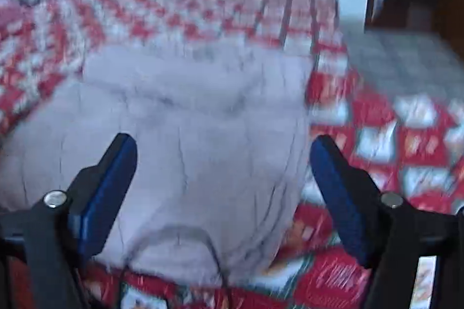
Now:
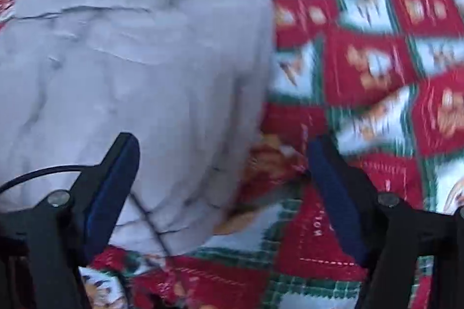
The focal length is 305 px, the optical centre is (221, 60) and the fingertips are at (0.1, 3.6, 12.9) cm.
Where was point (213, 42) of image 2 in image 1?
[265, 154]
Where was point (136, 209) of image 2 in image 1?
[211, 255]
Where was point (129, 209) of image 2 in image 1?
[205, 254]
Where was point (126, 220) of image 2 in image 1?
[192, 260]
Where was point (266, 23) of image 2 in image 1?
[305, 146]
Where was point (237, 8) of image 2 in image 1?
[285, 131]
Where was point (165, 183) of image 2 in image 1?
[232, 241]
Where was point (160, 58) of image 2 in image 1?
[222, 156]
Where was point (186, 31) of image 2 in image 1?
[244, 140]
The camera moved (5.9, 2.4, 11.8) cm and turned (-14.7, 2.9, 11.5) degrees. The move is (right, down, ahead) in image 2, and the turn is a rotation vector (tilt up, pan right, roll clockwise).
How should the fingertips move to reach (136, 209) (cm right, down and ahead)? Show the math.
Match in image 1: (211, 255)
Lens distortion: too large to triangulate
Estimated depth ≈ 17.6 cm
Right of the camera ≈ -5.5 cm
Down from the camera ≈ 9.7 cm
From the fingertips = (right, down, depth) − fingertips = (-5.5, 9.7, 17.6) − (0.1, 3.6, 12.9) = (-5.6, 6.1, 4.7) cm
Between the fingers? no
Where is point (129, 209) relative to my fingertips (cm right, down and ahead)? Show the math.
Match in image 1: (205, 254)
Lens distortion: too large to triangulate
Estimated depth ≈ 17.6 cm
Right of the camera ≈ -6.0 cm
Down from the camera ≈ 9.8 cm
From the fingertips = (right, down, depth) − fingertips = (-6.0, 9.8, 17.6) − (0.1, 3.6, 12.9) = (-6.1, 6.2, 4.7) cm
Between the fingers? no
